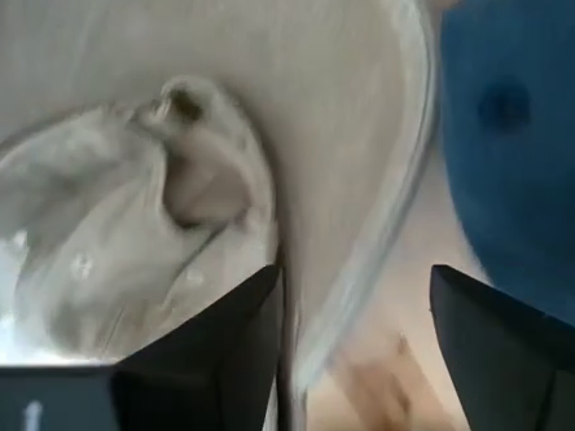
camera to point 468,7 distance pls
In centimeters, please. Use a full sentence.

Point 468,7 lies at roughly 12.1 cm from the camera.

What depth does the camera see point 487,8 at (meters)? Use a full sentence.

From where the picture was taken, point 487,8 is about 0.119 m away.

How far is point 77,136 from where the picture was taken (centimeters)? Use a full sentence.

The estimated depth of point 77,136 from the camera is 16.2 cm.

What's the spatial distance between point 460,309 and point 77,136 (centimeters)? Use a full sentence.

In the real scene, point 460,309 and point 77,136 are separated by 14.6 cm, point to point.

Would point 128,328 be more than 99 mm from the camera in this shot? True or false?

True.

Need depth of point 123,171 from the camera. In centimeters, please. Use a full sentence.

The camera is separated from point 123,171 by 17.5 cm.

